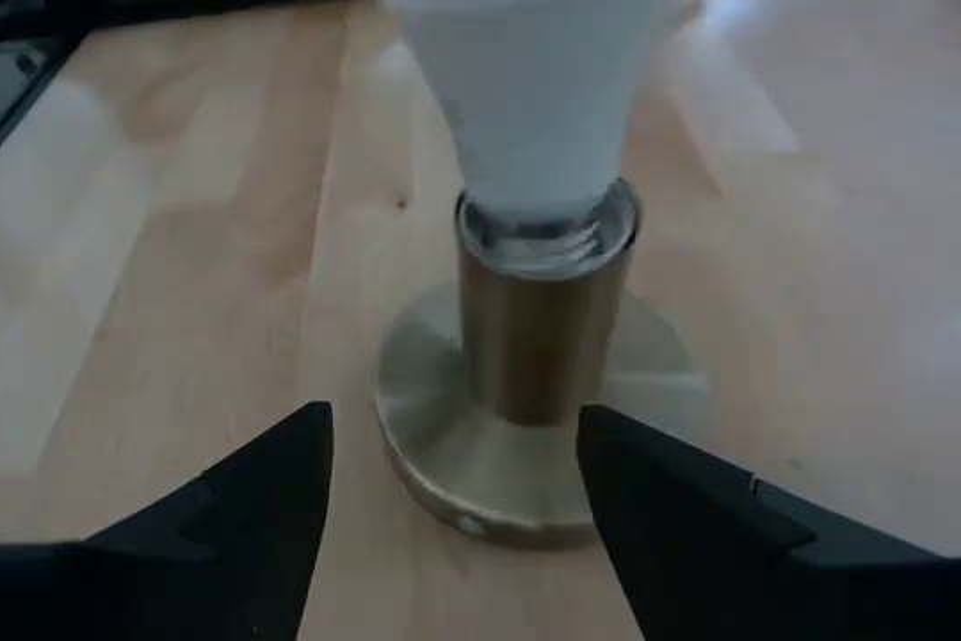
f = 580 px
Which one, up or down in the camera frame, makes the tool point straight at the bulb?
Head up to aim at the bulb.

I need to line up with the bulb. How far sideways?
About 0.4 inches to the right.

